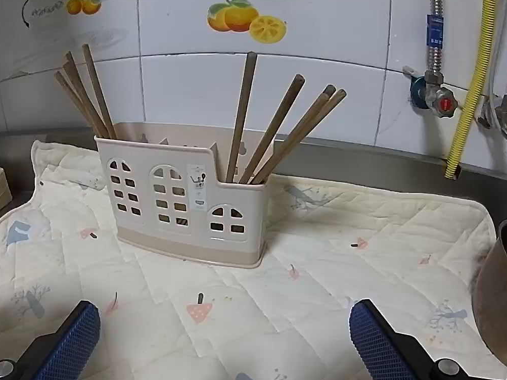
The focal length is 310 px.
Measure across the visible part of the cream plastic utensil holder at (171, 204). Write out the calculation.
Actual span: about 15.3 cm
Edge pixels: (175, 255), (184, 126)
Span in pixels = sqrt((184 - 175)^2 + (255 - 126)^2) = 129 px
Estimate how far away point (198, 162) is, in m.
0.292
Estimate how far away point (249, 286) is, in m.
0.332
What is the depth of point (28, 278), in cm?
32.9
